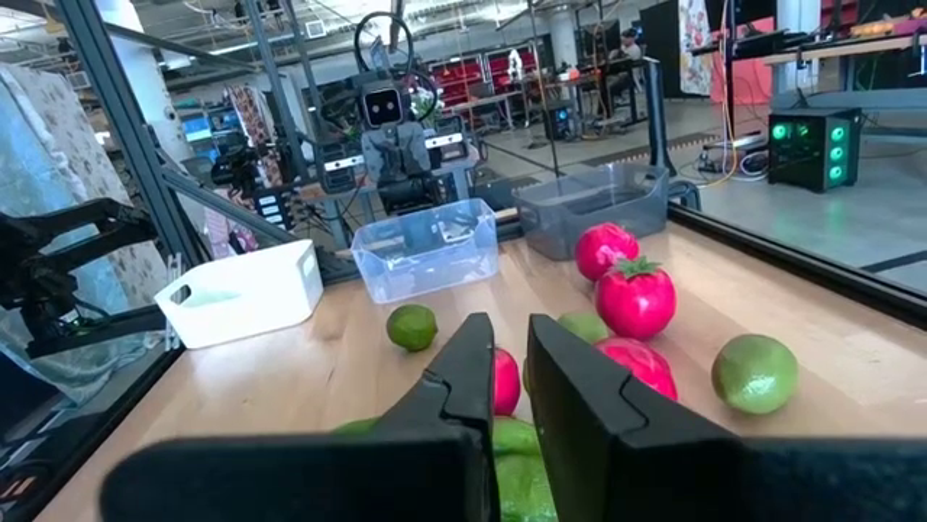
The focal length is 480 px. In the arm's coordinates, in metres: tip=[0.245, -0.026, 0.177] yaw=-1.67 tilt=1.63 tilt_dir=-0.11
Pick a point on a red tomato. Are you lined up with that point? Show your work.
Red tomato: pixel (606, 245)
Where the gripper would land if lowered vertically: below the picture
Gap right in the picture ≈ 0.123 m
Gap up in the picture ≈ 0.399 m
Picture right, in the arm's axes = (cos(yaw), sin(yaw)) = (cos(-1.67), sin(-1.67)) = (-0.099, -0.995)
Picture up, in the arm's axes = (-sin(yaw), cos(yaw)) = (0.995, -0.099)
Move = gap right * picture right + gap up * picture up = 0.123 * (-0.099, -0.995) + 0.399 * (0.995, -0.099) = (0.385, -0.162) m
Target = tip + move = (0.245, -0.026) + (0.385, -0.162) = (0.630, -0.188) m
Distance to move = sqrt(0.385^2 + (-0.162)^2) = 0.418 m
Lined up (within 0.02 m)? 0.418 >= 0.02, so no
